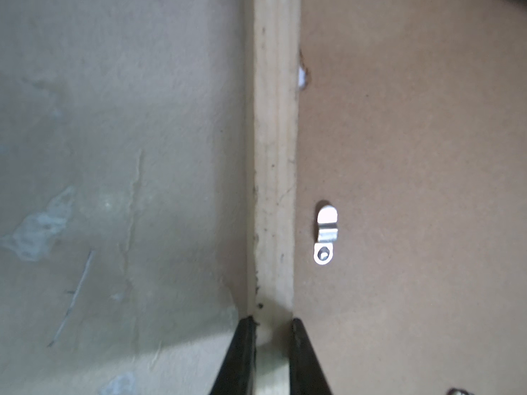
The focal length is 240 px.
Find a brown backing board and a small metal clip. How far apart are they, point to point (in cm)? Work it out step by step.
Brown backing board: at (462, 135), depth ≈ 10.9 cm
Small metal clip: at (327, 216), depth ≈ 10.1 cm
Difference in the image plane ≈ 7.3 cm
Depth difference = 10.9 - 10.1 = 0.8 cm
Straight-line distance = sqrt(difference in the image plane^2 + depth difference^2) = sqrt(7.3^2 + 0.8^2) = 7.3 cm
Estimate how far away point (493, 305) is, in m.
0.137
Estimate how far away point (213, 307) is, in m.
0.102
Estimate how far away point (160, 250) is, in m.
0.093
